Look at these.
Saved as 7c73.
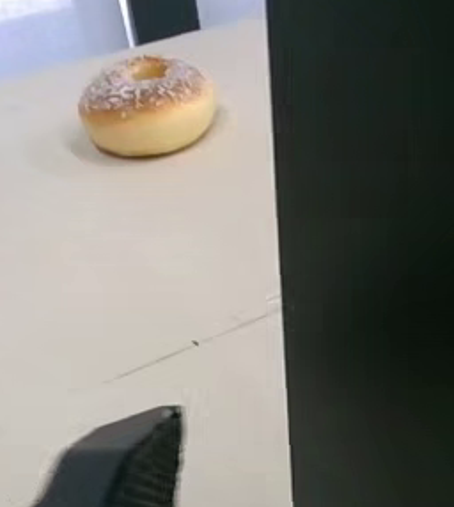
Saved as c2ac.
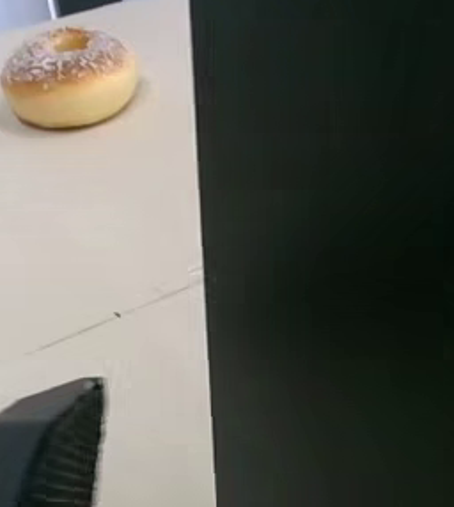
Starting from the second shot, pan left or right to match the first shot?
left
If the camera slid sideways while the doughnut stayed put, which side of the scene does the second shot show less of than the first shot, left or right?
left
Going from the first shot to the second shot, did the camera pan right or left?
right
